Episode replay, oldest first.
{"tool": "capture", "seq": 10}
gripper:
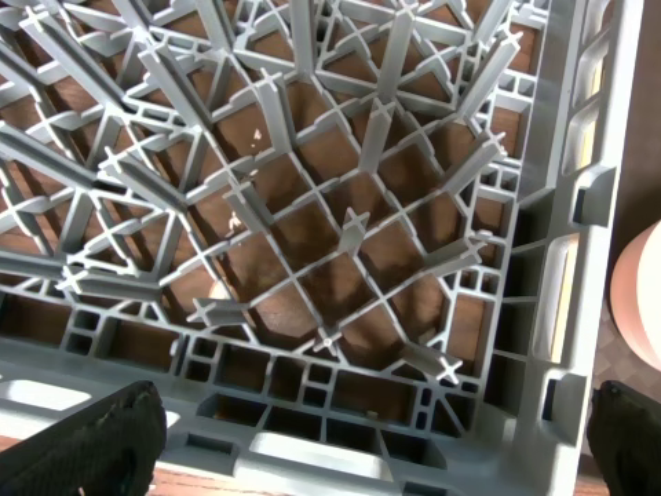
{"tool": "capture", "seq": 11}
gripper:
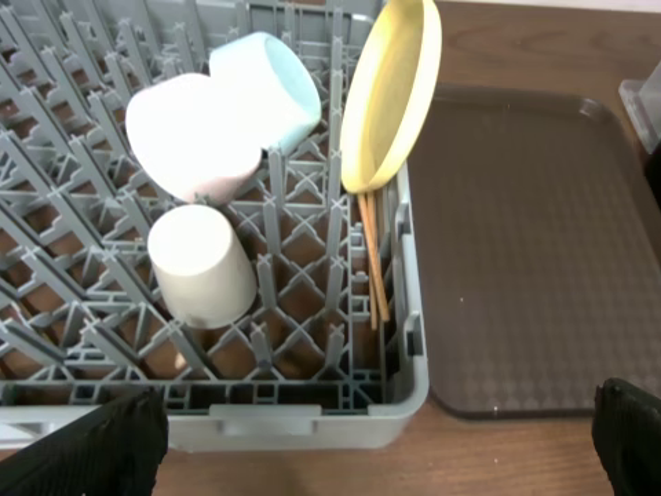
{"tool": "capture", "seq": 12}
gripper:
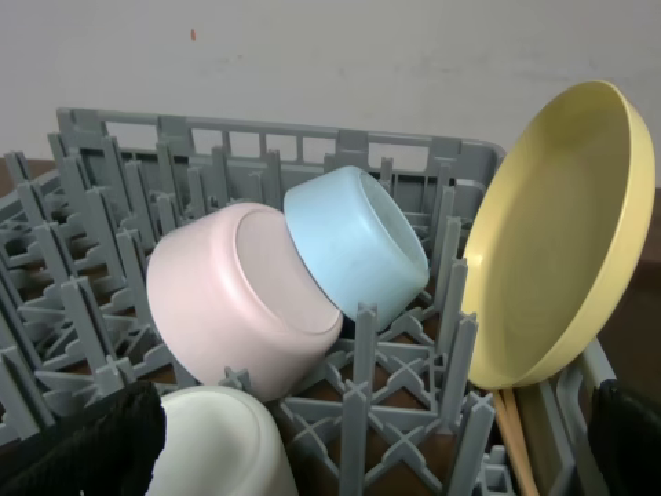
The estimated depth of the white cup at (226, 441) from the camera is 14.9cm.
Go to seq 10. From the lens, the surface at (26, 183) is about 28.7cm away.
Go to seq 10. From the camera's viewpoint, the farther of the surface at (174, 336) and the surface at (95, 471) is the surface at (174, 336).
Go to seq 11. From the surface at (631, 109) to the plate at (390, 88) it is 37.8cm.
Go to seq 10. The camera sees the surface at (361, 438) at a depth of 24.9cm.
